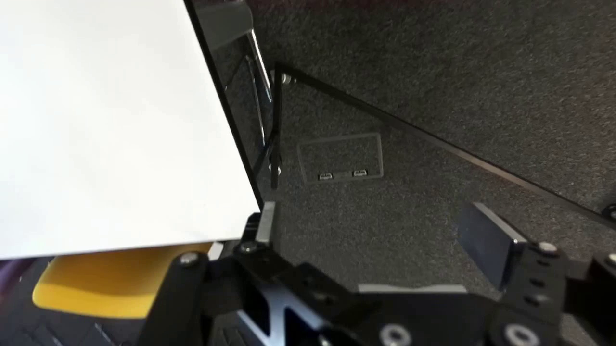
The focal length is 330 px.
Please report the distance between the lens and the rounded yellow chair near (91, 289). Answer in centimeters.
86 centimeters
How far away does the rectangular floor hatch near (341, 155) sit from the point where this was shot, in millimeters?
1377 millimeters
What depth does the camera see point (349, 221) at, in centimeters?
155 centimeters
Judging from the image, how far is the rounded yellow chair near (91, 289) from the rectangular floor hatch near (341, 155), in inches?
38 inches
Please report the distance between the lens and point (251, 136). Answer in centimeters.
136 centimeters
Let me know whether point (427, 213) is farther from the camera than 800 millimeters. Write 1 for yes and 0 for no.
1
